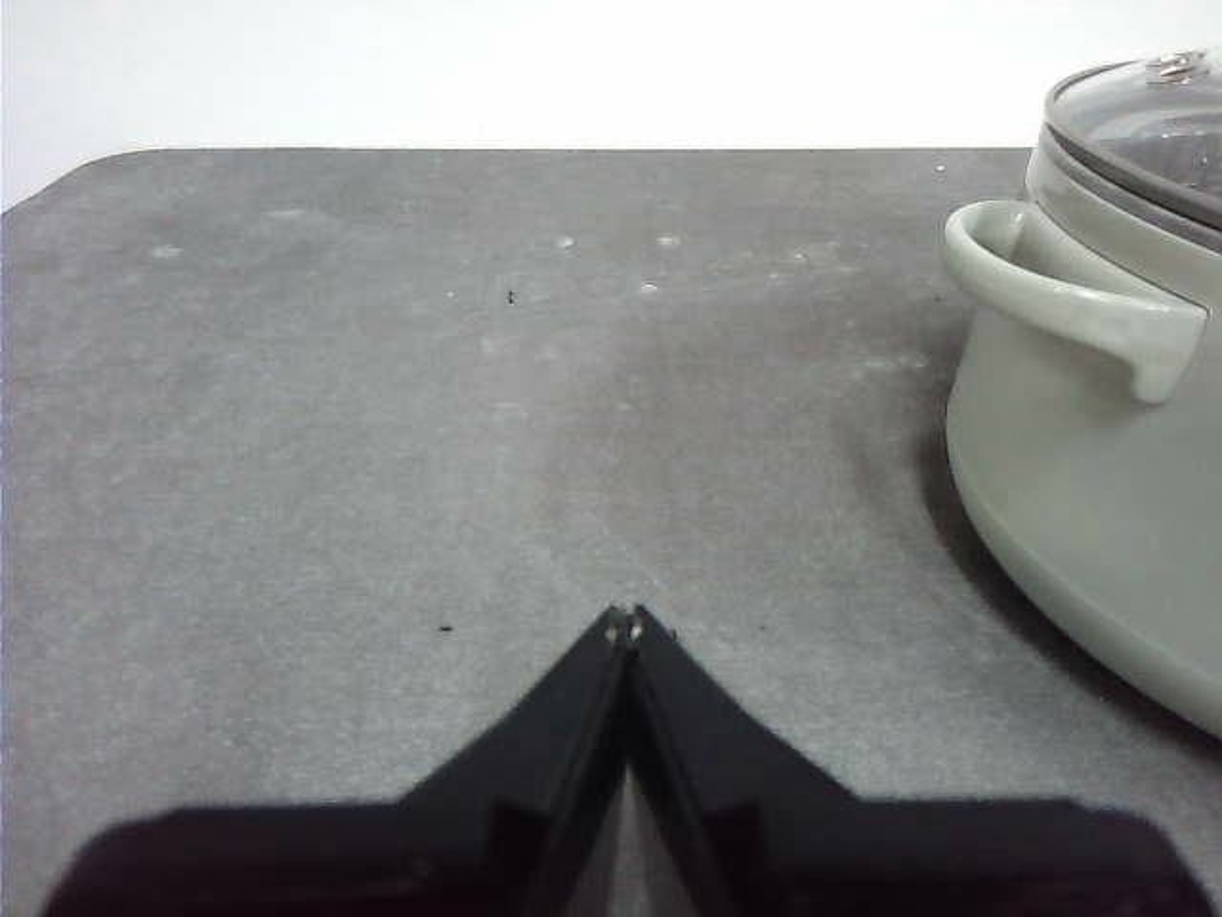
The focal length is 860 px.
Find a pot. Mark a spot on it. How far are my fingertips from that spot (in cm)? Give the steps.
Where the fingertips would meet: at (624, 635), depth ≈ 13.3 cm
Pot: at (1083, 411), depth ≈ 22.4 cm
Forward = object depth − fingertip depth = 22.4 − 13.3 = 9.1 cm
Right of the fingertips ≈ 11.8 cm
Down from the fingertips ≈ -3.9 cm
Total distance = √(forward² + right² + down²) = √(9.1² + 11.8² + (-3.9)²) = 15.4 cm
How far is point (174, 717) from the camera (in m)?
0.246
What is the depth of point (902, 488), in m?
0.339
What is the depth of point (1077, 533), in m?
0.235
